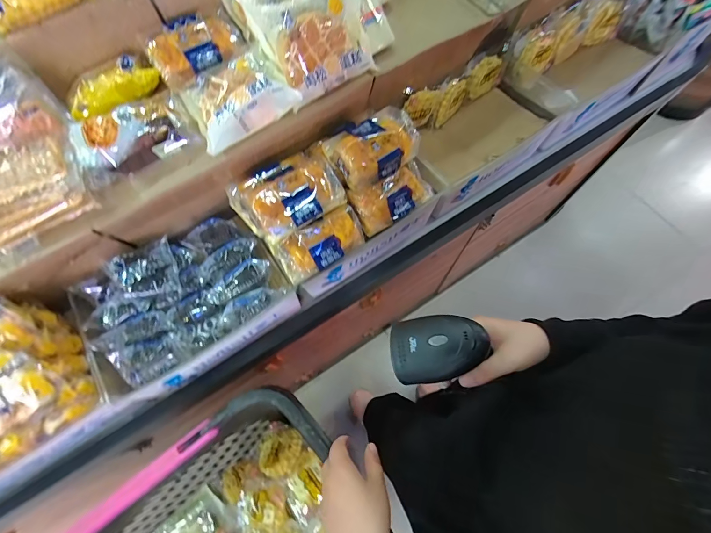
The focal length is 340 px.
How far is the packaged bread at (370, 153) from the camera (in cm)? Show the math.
Opposite edges: (334, 168), (415, 128)
True size ≈ 14.1 cm
Apparent size = √((415 − 334)² + (168 − 128)²) = 90 px
Distance = focal length × true size ÷ apparent size = 340 × 14.1 ÷ 90 = 53.3 cm
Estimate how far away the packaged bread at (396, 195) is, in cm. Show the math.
Opposite edges: (360, 221), (430, 187)
True size ≈ 12.5 cm
Apparent size = √((430 − 360)² + (221 − 187)²) = 78 px
Distance = focal length × true size ÷ apparent size = 340 × 12.5 ÷ 78 = 54.5 cm
